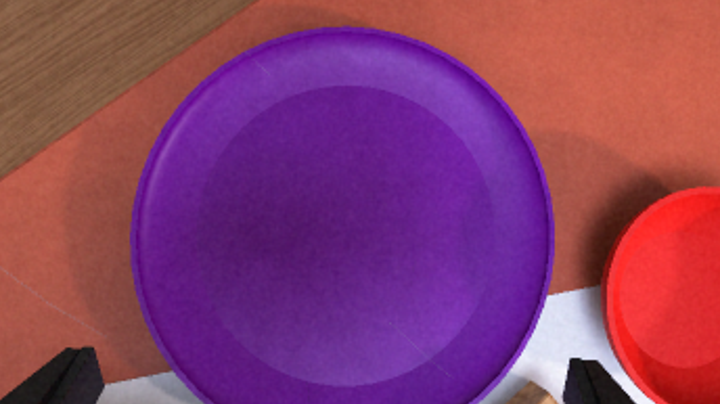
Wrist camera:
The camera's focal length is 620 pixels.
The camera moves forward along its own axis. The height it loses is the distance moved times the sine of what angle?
Around 85 deg.

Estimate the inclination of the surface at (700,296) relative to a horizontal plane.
Around 0 deg.

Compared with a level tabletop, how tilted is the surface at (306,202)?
Around 0 deg.

